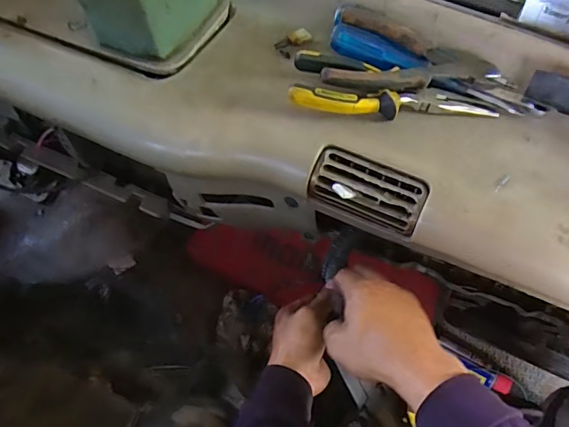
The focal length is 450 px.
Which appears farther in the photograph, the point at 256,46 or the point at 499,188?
the point at 256,46

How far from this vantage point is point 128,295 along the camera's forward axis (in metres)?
0.938

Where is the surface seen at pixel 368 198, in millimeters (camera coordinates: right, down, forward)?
(79, -13, 413)

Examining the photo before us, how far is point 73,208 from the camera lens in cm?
109.3

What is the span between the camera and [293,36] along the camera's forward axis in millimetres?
493

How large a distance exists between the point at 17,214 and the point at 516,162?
108.4 cm

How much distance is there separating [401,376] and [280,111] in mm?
267

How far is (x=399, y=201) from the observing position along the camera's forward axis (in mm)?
406

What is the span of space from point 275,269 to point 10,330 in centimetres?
45.2

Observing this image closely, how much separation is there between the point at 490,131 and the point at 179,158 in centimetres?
30.0

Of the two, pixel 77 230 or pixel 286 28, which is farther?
pixel 77 230

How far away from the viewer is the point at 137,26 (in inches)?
18.14

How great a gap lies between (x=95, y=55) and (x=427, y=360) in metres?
0.444

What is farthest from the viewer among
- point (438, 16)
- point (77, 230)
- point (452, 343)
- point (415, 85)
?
point (77, 230)

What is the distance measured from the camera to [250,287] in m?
0.966

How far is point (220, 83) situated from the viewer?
468 mm

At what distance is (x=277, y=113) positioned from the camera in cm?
44.6

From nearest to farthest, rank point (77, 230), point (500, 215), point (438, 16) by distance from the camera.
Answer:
point (500, 215)
point (438, 16)
point (77, 230)

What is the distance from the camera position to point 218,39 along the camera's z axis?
1.651 feet

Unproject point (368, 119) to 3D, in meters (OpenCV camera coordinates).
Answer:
(0.082, -0.090, 0.435)

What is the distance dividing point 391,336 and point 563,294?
0.155 meters

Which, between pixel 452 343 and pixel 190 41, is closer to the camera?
pixel 190 41

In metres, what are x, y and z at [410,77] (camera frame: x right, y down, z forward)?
(0.118, -0.125, 0.417)
